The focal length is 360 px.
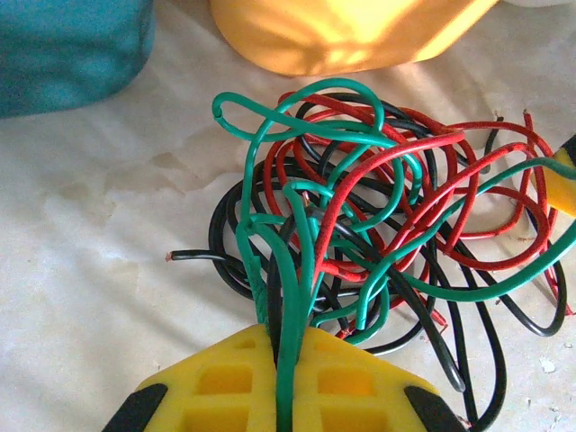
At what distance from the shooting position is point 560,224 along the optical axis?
183mm

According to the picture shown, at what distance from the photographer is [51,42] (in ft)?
0.37

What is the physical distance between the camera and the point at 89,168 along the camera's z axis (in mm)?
141

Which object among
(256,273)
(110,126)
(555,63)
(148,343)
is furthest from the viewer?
(555,63)

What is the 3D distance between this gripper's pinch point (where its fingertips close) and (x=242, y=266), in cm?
4.9

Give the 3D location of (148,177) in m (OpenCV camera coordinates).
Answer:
(-0.055, -0.017, 0.145)

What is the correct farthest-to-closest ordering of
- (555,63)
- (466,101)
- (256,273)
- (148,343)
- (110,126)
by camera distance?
(555,63)
(466,101)
(110,126)
(148,343)
(256,273)

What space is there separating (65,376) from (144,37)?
5.21 inches

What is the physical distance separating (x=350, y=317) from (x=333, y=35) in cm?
11.5

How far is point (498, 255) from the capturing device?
169 millimetres

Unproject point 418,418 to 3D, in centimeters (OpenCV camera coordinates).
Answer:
(2.2, 3.1, 5.5)

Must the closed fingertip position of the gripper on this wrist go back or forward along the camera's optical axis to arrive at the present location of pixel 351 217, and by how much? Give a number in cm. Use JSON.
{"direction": "forward", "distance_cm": 4.6}

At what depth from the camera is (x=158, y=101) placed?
6.17 inches

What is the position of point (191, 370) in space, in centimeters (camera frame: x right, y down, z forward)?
(-1.8, 3.0, 7.0)

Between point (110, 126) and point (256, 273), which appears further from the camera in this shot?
point (110, 126)

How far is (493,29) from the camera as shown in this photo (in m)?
0.22

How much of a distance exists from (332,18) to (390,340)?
5.12 inches

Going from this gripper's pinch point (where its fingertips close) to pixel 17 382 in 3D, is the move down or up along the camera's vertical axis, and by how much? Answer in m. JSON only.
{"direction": "down", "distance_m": 0.019}

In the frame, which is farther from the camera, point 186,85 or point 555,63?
point 555,63

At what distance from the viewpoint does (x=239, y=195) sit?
0.15 m

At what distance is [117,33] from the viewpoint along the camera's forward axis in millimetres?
129

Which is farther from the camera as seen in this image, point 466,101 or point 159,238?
point 466,101

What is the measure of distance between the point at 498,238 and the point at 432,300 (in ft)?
0.18

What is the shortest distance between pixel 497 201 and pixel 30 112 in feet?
0.71

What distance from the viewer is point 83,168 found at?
140 mm

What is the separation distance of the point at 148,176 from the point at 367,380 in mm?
116

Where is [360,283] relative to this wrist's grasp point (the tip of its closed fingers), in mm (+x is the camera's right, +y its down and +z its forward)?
(31, -8, 50)
